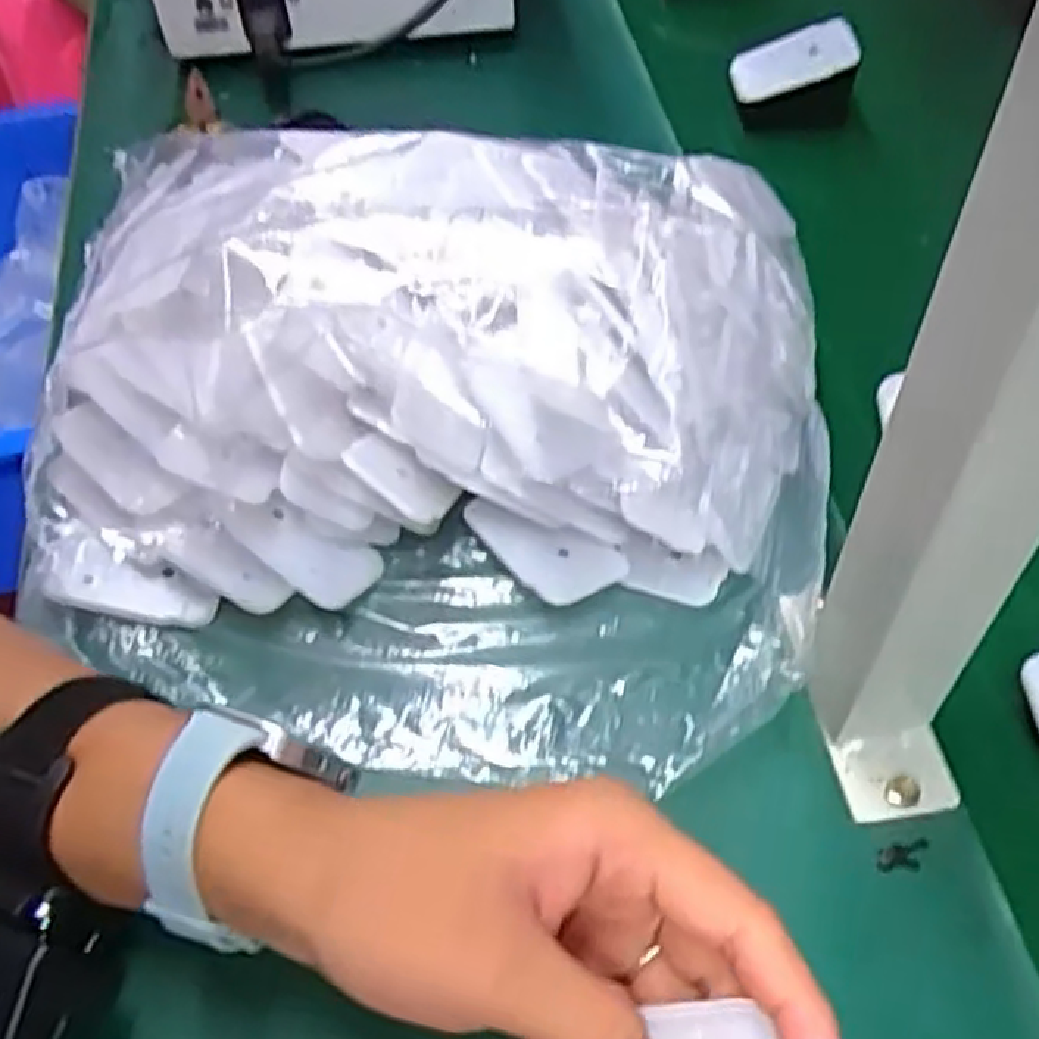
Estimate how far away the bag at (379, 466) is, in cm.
42.3
